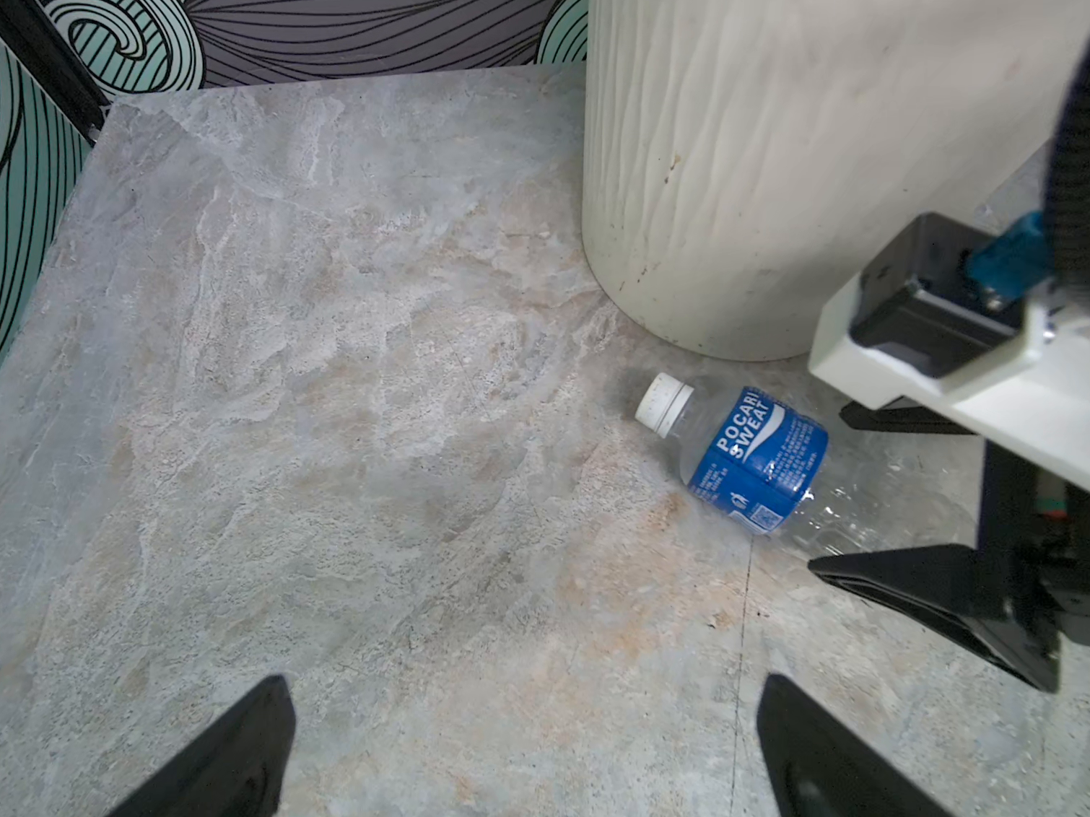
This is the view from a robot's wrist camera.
Can the hand, opened 10 cm, get around the bottle near (746, 457)?
Options: Yes | No
Yes
depth from camera for the bottle near (746, 457)
Options: 23.7 cm | 44.2 cm
23.7 cm
Measure how far the counter near (291, 420) and the bottle near (746, 457) are from each other.
Options: 47.5 cm | 27.2 cm | 15.5 cm
27.2 cm
Determine the length of the bottle near (746, 457).
Options: 2.3 cm | 9.7 cm | 1.1 cm | 4.7 cm
9.7 cm
Which is further into the scene, the bin near (779, 157) or the counter near (291, 420)?
Options: the counter | the bin
the counter
